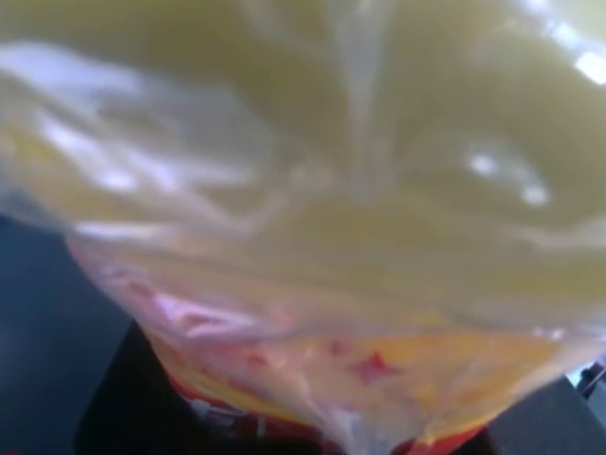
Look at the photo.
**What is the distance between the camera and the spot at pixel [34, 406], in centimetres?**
About 29.4 centimetres.

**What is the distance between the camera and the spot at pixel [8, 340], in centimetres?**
About 31.3 centimetres.

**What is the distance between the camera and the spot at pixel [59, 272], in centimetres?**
About 34.0 centimetres.

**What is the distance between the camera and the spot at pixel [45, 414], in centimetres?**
About 29.3 centimetres.

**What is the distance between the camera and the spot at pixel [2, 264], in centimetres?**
About 33.9 centimetres.

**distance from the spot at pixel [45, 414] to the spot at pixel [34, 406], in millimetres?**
roughly 9 millimetres

